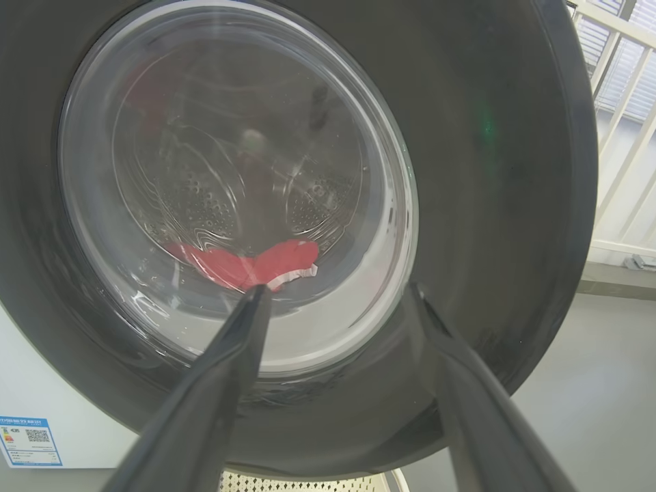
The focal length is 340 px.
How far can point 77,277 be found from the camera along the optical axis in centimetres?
33.5

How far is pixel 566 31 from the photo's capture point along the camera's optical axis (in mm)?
149

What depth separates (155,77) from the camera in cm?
30.8

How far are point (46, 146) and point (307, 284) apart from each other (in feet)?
0.970

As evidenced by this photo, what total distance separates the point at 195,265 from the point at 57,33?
0.854ft

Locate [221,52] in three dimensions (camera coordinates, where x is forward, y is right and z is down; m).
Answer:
(0.301, -0.098, -0.179)

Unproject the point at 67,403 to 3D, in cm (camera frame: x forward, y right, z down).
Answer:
(42.2, -33.1, 20.1)

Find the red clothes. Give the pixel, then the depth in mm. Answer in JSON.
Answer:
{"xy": [247, 263], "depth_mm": 426}

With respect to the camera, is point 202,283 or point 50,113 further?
point 202,283

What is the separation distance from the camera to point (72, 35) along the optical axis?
251 mm

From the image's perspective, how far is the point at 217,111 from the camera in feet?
1.122

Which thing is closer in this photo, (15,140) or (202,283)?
(15,140)

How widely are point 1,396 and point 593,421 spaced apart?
1.120 meters

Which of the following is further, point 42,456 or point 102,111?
point 42,456

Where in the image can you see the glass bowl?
(227, 204)

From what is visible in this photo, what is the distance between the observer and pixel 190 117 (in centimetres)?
34.3

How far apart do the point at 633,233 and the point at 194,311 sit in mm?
1820

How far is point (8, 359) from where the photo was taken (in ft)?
1.263

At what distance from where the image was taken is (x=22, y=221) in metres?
0.298
